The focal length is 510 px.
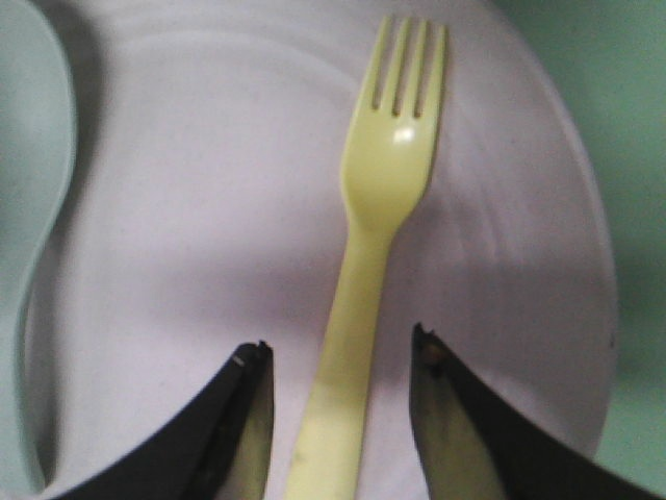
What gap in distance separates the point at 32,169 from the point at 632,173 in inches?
6.85

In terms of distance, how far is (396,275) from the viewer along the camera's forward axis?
0.509ft

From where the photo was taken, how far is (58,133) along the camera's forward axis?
146 millimetres

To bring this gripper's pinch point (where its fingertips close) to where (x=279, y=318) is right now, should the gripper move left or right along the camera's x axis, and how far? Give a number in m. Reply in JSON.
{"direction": "left", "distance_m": 0.019}

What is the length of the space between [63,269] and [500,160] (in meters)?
0.135

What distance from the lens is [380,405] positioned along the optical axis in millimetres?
162

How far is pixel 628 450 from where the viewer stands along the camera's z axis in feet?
0.527

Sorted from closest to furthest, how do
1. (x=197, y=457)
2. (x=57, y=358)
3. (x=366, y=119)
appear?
1. (x=197, y=457)
2. (x=366, y=119)
3. (x=57, y=358)

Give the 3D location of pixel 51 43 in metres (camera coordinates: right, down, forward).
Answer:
(-0.076, -0.053, 0.141)

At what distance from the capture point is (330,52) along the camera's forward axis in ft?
0.485

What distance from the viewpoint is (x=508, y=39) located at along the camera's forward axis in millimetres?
142

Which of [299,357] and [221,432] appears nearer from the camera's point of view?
[221,432]

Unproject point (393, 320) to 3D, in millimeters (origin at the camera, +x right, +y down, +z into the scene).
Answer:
(20, 25, 157)

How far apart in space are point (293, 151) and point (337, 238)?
2.9 cm

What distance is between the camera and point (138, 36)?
0.150 metres

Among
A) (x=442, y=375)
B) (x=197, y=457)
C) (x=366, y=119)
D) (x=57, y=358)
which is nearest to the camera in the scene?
(x=197, y=457)

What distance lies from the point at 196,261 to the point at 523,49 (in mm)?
115

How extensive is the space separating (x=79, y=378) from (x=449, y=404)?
128mm

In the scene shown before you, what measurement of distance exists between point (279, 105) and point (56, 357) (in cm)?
10.6

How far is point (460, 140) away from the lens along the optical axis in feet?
0.477

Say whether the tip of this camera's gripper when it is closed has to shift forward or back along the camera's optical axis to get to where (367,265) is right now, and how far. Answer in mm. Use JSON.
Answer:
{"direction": "forward", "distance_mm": 31}

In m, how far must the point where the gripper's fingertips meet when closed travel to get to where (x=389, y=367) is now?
0.047

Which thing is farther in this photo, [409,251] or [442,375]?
[409,251]

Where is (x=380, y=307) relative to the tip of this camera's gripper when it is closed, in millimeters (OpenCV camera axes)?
(12, -11, 38)

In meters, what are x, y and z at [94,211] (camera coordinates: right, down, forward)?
(-0.072, -0.008, 0.158)

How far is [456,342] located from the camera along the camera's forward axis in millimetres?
153
